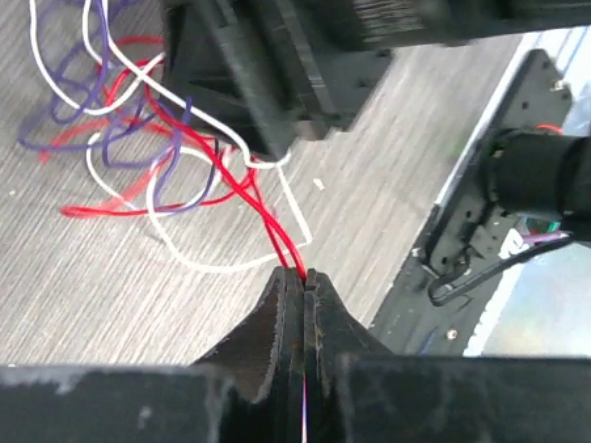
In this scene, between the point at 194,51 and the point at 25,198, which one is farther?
the point at 25,198

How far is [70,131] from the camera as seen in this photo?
0.235m

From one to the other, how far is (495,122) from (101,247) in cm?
29.4

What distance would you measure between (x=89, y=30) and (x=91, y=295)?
0.406ft

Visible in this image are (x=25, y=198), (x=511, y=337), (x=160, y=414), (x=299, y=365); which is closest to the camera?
(x=160, y=414)

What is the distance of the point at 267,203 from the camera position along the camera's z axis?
297 millimetres

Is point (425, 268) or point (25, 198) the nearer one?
point (25, 198)

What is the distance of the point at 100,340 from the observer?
259 millimetres

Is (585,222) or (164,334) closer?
(164,334)

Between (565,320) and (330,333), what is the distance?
1.602ft

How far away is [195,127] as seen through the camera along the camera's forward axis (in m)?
0.221

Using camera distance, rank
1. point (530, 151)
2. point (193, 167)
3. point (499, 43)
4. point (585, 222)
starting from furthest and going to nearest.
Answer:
point (499, 43) → point (530, 151) → point (585, 222) → point (193, 167)

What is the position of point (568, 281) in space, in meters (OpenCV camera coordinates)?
(0.264, 0.058, 0.487)

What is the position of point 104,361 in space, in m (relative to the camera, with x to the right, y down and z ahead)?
(-0.096, 0.070, 0.262)

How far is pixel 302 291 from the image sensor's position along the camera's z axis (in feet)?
0.391

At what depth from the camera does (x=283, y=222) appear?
0.305m

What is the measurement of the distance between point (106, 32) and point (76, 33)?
0.042ft

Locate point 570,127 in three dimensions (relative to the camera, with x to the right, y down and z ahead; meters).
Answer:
(0.242, -0.082, 0.441)

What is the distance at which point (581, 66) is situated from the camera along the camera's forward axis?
43.5 cm

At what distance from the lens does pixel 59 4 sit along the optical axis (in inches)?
8.81

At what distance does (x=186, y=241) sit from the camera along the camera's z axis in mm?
275

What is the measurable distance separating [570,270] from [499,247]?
13.1cm

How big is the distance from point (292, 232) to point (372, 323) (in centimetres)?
9.9
